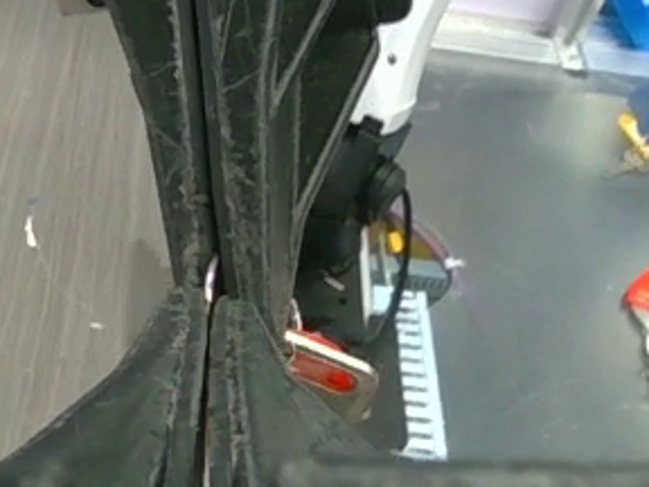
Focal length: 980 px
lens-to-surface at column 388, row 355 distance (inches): 26
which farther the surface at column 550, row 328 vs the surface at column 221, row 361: surface at column 550, row 328
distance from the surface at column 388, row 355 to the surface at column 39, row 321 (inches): 9
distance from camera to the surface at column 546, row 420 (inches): 26
